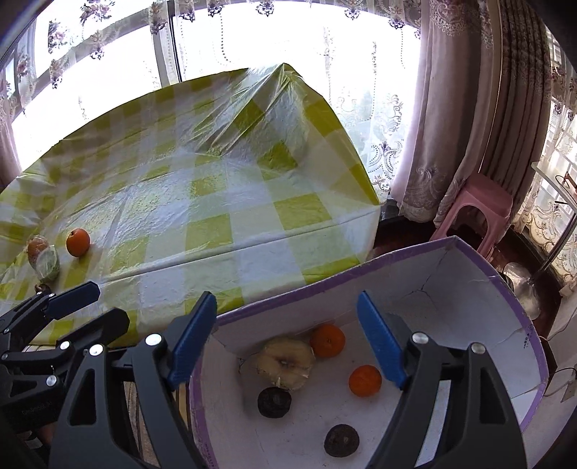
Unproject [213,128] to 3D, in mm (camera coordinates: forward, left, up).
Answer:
(417, 159, 232)

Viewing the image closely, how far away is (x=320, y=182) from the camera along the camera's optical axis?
28.9cm

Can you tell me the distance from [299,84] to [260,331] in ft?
1.106

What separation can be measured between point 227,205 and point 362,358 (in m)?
0.261

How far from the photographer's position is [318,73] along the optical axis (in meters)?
0.623

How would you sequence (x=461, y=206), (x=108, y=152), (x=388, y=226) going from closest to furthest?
(x=108, y=152), (x=461, y=206), (x=388, y=226)

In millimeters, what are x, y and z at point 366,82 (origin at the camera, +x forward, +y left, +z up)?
(670, -305, 600)

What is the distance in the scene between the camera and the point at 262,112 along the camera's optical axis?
13.17 inches

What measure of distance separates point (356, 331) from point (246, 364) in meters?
0.146

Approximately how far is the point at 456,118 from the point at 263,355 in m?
1.004

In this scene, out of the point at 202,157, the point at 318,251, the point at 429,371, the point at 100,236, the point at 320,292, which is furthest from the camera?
the point at 202,157

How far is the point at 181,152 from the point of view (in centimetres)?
43.4

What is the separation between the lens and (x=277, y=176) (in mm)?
319

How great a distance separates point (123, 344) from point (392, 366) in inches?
9.33

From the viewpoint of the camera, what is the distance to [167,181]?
34.8 centimetres

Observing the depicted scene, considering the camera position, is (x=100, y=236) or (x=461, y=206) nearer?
(x=100, y=236)

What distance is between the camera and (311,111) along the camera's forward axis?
0.277 meters

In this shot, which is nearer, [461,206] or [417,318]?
[417,318]

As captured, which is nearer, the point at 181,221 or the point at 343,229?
the point at 343,229

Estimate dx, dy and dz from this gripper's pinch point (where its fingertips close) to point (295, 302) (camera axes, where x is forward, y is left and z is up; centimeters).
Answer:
(6.1, -0.6, -2.0)

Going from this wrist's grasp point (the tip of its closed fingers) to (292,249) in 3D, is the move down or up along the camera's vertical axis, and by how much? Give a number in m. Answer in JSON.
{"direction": "up", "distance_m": 0.025}

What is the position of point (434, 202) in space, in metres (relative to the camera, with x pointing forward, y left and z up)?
(0.924, -0.733, 0.176)

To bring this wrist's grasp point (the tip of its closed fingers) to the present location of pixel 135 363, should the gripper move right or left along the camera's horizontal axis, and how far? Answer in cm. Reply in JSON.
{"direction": "left", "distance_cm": 5.4}

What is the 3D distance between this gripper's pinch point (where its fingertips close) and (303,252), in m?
0.094

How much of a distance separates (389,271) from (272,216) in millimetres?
146

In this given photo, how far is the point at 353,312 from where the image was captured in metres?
0.257

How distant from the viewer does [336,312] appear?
0.780 feet
